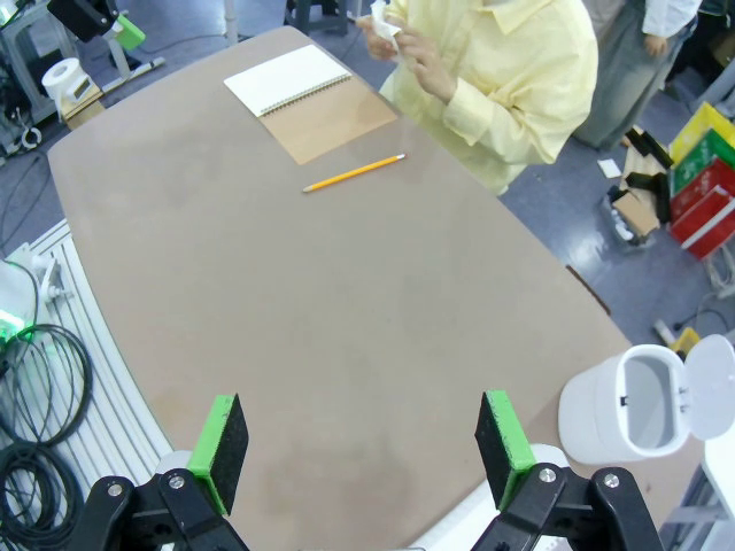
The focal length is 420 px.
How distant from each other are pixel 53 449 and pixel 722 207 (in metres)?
2.590

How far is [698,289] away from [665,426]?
193.0cm

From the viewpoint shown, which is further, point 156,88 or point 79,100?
point 79,100

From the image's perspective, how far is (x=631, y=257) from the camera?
175.4 cm

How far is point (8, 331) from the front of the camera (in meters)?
0.567

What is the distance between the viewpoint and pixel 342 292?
55.5cm

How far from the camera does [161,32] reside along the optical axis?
217.0 centimetres

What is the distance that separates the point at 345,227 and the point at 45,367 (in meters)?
0.602

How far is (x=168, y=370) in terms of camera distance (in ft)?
1.605

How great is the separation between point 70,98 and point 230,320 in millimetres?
1665

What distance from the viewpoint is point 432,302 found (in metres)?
0.562

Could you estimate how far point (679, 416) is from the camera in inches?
15.23

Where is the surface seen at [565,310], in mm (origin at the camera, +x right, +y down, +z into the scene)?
(297, 36, 577)

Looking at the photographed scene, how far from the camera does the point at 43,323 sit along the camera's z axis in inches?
24.20

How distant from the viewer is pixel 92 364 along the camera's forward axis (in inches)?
24.08

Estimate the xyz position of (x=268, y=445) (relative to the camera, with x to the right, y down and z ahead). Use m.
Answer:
(-0.119, 0.191, 0.465)

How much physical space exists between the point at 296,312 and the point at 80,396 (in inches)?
17.03

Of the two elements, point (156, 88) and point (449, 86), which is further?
point (156, 88)

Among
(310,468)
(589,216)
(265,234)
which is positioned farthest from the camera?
(589,216)

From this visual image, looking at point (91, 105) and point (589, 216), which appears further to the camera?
point (589, 216)

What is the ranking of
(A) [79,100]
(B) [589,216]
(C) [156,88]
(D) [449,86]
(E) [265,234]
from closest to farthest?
(E) [265,234] → (D) [449,86] → (C) [156,88] → (A) [79,100] → (B) [589,216]

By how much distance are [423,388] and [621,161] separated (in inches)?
88.18

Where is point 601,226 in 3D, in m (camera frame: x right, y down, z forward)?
(1.145, -0.294, 1.811)
